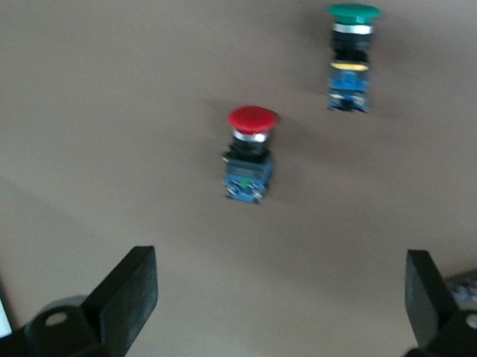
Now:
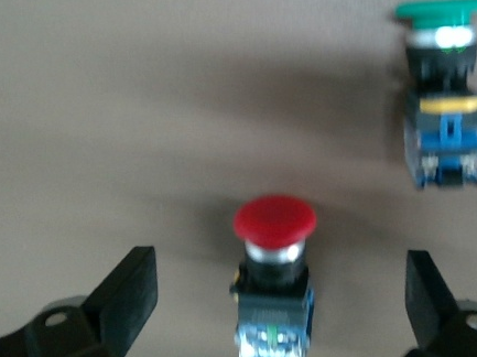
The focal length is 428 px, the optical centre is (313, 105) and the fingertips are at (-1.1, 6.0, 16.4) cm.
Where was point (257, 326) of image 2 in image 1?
[236, 177]
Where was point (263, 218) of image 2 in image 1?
[244, 117]
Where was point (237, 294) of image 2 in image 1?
[226, 158]
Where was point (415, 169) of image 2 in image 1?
[328, 98]
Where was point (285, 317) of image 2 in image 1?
[253, 174]
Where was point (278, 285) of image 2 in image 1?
[250, 155]
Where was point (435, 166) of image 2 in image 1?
[338, 97]
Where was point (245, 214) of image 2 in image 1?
[234, 114]
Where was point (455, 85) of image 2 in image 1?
[354, 55]
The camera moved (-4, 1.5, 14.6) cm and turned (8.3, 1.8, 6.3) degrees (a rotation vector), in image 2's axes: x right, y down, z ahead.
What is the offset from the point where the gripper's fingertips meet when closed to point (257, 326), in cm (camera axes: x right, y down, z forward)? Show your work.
Match in image 1: (236, 177)
Lens distortion: small
Corrected for the turn = (236, 177) rotated by (-8.3, -1.8, -6.3) degrees = (231, 253)
Parallax in y = 253 - 326 = -73 px
Pixels from centre = 253 - 105 = 148 px
Depth = (focal length · move down - pixels from centre · move ahead) / parallax = (428 · 1.5 - 148 · 14.6) / (-73) = (642 - 2160.8) / (-73) = -1518.8 / (-73) = 20.8 cm
Right of the camera ≈ -2.8 cm
Down from the camera ≈ 10.9 cm
From the fingertips = (right, down, depth) - fingertips = (-2.8, 10.9, 20.8) - (-1.1, 6.0, 16.4) = (-1.7, 4.9, 4.4) cm
Would closing now pinch that exact spot? no
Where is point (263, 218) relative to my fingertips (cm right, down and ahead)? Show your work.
Match in image 1: (244, 117)
Lens distortion: small
Corrected for the turn = (244, 117) rotated by (-8.3, -1.8, -6.3) degrees = (234, 188)
Parallax in y = 188 - 218 = -30 px
Pixels from centre = 188 - 105 = 83 px
Depth = (focal length · move down - pixels from centre · move ahead) / parallax = (428 · 1.5 - 83 · 14.6) / (-30) = (642 - 1211.8) / (-30) = -569.8 / (-30) = 19.0 cm
Right of the camera = (x - centre x) · depth / focal length = (263 - 313) · 19.0 / 428 = -2.2 cm
Down from the camera = (y - centre y) · depth / focal length = (218 - 105) · 19.0 / 428 = 5.0 cm
From the fingertips = (right, down, depth) - fingertips = (-2.2, 5.0, 19.0) - (-1.1, 6.0, 16.4) = (-1.1, -1.0, 2.6) cm
Would closing now pinch that exact spot? no
